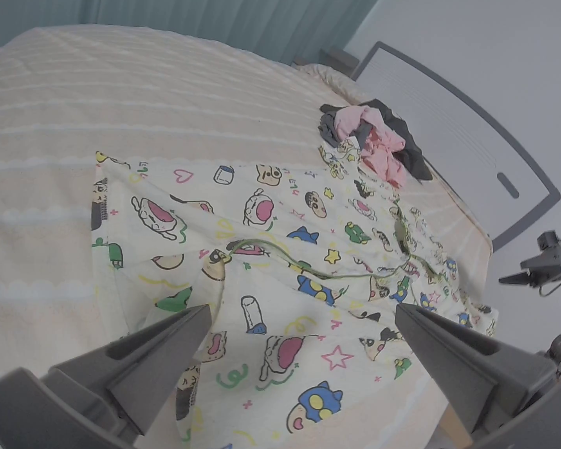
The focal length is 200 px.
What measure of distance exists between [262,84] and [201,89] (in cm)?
27.1

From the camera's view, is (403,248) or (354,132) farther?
(354,132)

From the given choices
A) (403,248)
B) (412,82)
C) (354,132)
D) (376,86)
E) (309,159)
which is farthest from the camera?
(376,86)

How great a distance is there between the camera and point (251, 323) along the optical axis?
153 millimetres

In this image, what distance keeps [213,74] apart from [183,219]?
0.51 meters

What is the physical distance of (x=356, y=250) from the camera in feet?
0.91

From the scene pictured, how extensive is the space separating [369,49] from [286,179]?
5.263ft

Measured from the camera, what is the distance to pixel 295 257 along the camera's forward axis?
0.746ft

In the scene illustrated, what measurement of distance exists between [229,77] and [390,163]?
21.07 inches

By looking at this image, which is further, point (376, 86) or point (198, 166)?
point (376, 86)

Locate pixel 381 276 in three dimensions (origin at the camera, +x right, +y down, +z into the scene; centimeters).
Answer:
(14.1, 7.6, 26.5)

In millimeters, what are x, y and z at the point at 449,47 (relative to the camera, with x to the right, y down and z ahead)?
(977, -1038, 675)

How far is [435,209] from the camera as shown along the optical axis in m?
0.59

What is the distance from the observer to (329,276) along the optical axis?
0.22 metres

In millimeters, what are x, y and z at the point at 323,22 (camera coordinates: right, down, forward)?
(291, -1520, 1082)

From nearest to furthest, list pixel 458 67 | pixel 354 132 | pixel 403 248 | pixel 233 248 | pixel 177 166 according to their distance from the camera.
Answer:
pixel 233 248
pixel 177 166
pixel 403 248
pixel 354 132
pixel 458 67

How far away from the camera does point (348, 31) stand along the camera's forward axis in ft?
3.84

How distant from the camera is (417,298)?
28.2 cm

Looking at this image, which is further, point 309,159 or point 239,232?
point 309,159

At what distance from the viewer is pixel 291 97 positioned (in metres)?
0.60

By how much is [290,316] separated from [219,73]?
2.092 feet

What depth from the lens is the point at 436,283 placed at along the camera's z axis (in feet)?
1.03

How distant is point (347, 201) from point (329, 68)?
1175 millimetres
